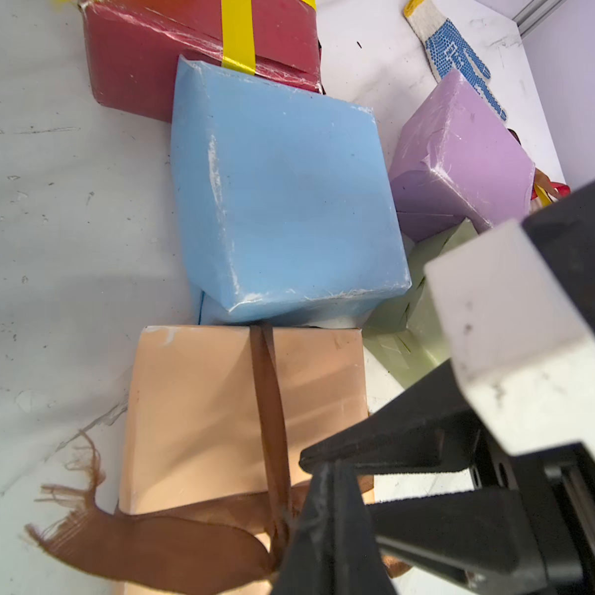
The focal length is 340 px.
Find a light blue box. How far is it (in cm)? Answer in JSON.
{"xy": [282, 206], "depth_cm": 19.0}
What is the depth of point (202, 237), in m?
0.180
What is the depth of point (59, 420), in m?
0.180
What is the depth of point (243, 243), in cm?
17.3
